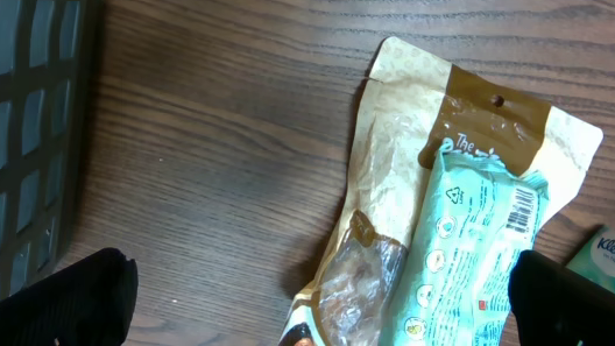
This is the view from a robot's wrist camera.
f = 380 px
Input: How far left/right must the TCP travel to sit in line with the small Kleenex pack located at 613,260?
Output: 18.9 centimeters to the right
Input: How far apart are the jaw tips and the teal packet located at 483,205?
Output: about 14.5 centimeters
Input: How far do I need to slide sideways to line up with the snack bag located at 431,105?
Output: 6.9 centimeters to the right
Input: How far does the TCP still need to travel forward to reach the level of the snack bag located at 431,105?
Output: about 12.9 centimeters
Input: how far ahead of the gripper tips is the small Kleenex pack located at 613,260 along its axis
Output: about 10.5 centimeters
